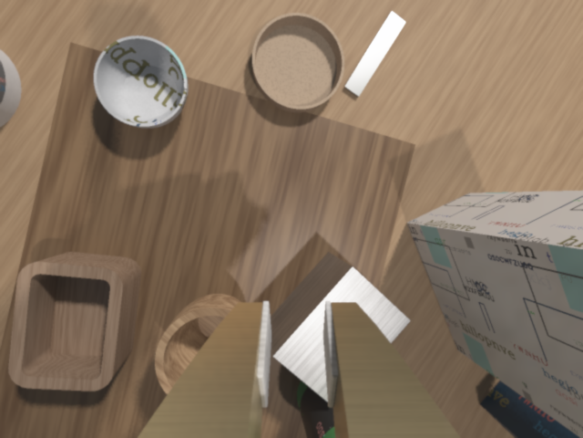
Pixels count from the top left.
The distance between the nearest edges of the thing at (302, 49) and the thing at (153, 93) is 0.045 m.
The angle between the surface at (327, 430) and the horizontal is 89 deg.
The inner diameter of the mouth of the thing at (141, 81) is 0.052 m.
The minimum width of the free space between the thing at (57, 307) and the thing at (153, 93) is 0.088 m.
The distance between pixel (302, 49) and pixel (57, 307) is 0.248 m.
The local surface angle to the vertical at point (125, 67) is 37 deg.
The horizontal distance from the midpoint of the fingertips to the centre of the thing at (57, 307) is 0.127 m.
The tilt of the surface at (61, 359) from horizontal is 90 deg.
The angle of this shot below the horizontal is 81 deg.
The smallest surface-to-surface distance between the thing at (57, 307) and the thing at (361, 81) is 0.198 m.
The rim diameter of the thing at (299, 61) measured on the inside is 0.061 m.
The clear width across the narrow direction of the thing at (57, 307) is 0.044 m.
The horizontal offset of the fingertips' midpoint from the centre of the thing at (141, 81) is 0.134 m.
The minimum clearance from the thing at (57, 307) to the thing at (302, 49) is 0.149 m.
